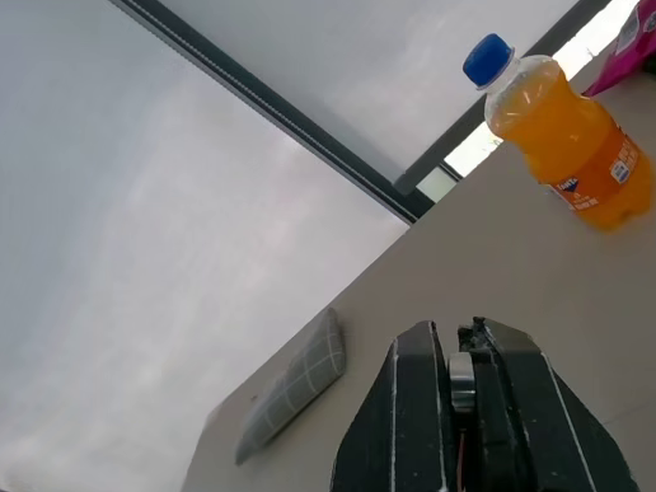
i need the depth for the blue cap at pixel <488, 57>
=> Approximately 317 millimeters.
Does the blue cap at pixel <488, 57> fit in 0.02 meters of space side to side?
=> Nope.
